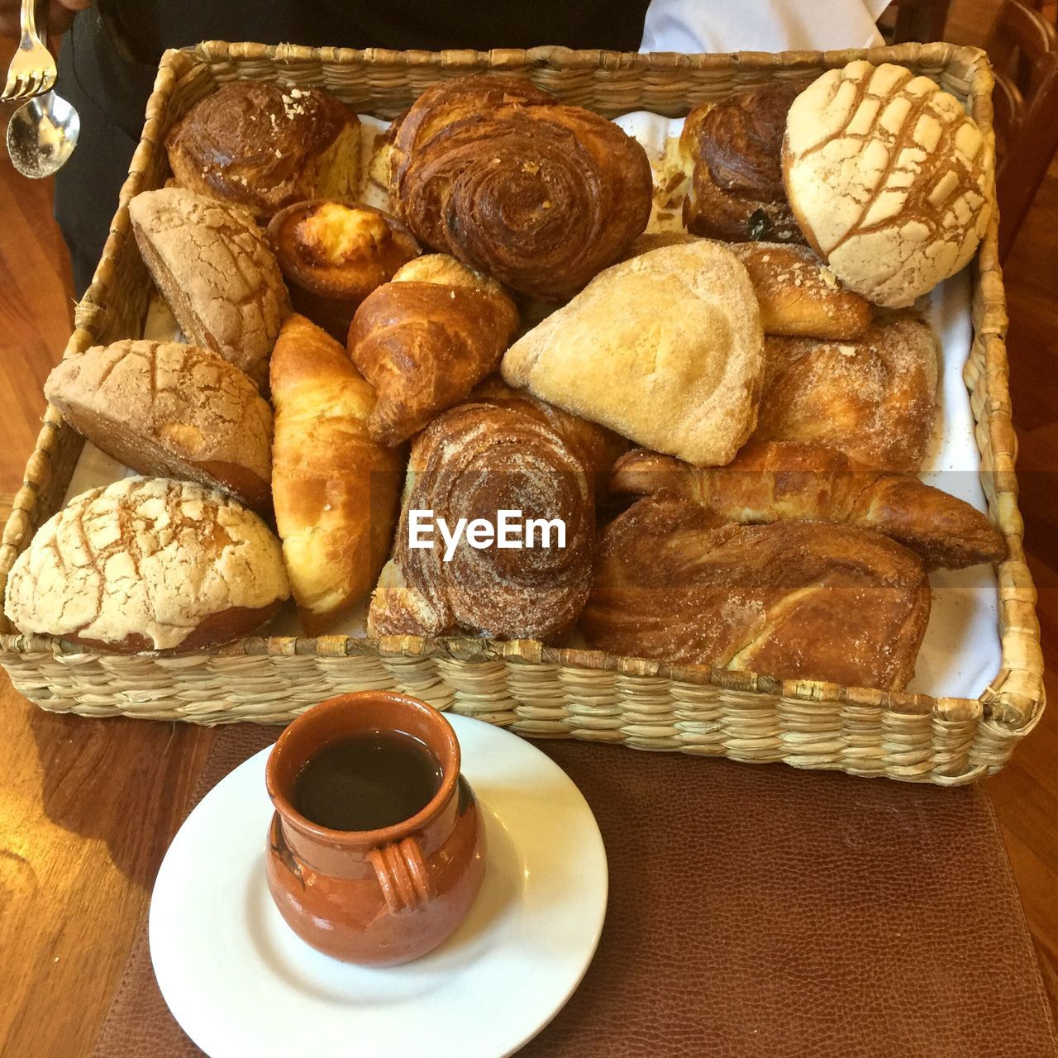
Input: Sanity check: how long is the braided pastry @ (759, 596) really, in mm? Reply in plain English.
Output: It comes to about 136 millimetres.
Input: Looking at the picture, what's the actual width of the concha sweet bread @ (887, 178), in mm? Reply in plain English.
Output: About 105 millimetres, judging by the image.
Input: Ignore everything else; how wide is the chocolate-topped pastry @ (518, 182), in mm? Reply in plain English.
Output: Roughly 119 millimetres.
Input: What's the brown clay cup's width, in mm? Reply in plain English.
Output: About 92 millimetres across.
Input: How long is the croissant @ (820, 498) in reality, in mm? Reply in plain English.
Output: Estimated 165 millimetres.
